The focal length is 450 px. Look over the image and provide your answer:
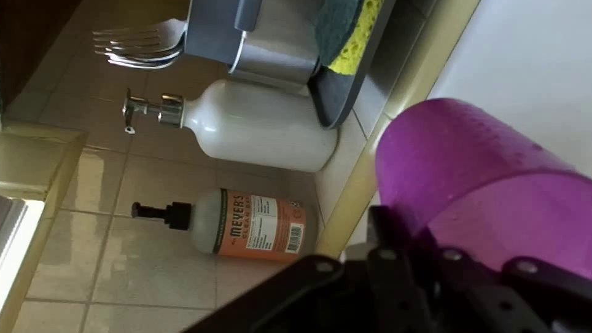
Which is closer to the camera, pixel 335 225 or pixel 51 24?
pixel 335 225

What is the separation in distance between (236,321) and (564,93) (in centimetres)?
34.3

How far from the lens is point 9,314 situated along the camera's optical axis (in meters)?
0.375

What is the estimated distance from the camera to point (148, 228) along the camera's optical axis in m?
0.485

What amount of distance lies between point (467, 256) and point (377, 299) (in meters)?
0.042

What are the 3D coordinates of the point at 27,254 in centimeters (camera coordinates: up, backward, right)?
(-8.2, -42.4, -24.9)

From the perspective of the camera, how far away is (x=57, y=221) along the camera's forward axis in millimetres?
460

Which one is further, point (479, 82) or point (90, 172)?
point (90, 172)

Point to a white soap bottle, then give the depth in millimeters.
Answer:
(266, 126), 441 millimeters

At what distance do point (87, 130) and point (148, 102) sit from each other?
0.189m

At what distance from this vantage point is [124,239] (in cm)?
46.8

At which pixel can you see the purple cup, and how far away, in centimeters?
[459, 148], 14.3 centimeters

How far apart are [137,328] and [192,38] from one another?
0.837 ft

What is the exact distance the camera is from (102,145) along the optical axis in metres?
0.560

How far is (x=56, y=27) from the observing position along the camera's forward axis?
67.8 cm

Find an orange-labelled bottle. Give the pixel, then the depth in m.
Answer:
[256, 226], 0.453 m

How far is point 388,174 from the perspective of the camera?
0.169 metres

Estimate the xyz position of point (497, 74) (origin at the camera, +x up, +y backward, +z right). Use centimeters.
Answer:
(6.9, -33.7, 15.1)

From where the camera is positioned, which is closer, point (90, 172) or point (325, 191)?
point (325, 191)

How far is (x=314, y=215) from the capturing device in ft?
1.568
